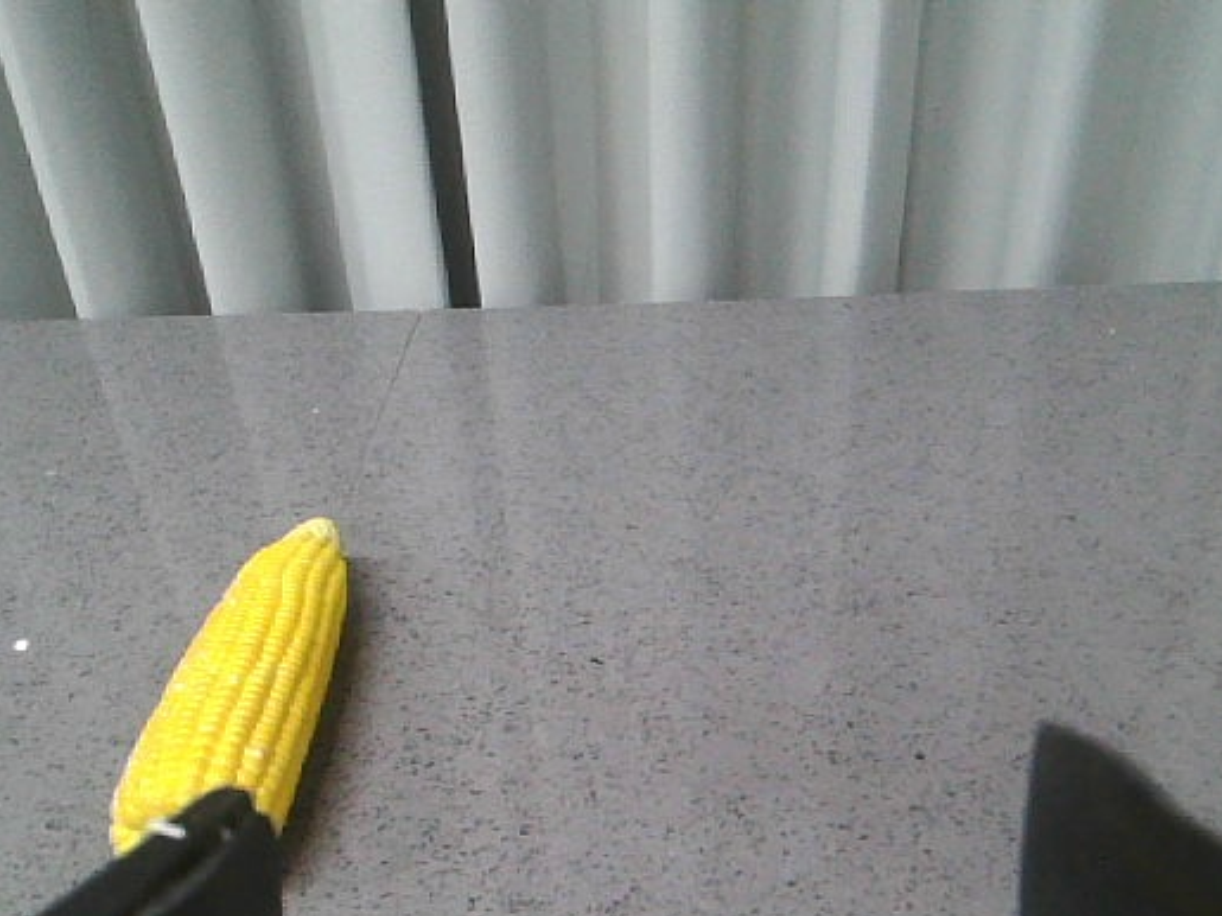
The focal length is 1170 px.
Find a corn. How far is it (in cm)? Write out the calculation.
Pixel: (240, 687)
Edge pixels: (174, 670), (321, 718)
Span in the image = √((321 - 174)² + (718 - 670)²) = 155 px
Actual span ≈ 4.9 cm
Distance from the camera = focal length · actual span / span in the image = 1170 · 4.9 / 155 = 37.0 cm
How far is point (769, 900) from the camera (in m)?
0.354
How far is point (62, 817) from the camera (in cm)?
38.9
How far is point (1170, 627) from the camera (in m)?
0.456
